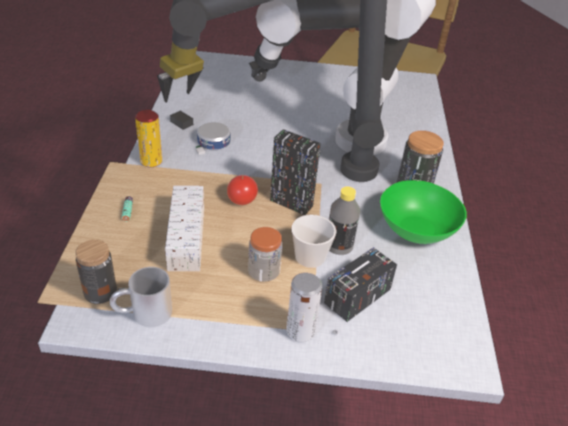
Q: Give me the range from the camera to the bottle at 344,221.
A: approx. 4.0 feet
Q: Give me the range from the camera to the box at 185,229.
A: approx. 4.0 feet
Q: Give me the range from the camera to the can at 149,138.
A: approx. 4.6 feet
Q: Give me the range from the camera to the spot at 51,130.
A: approx. 8.8 feet
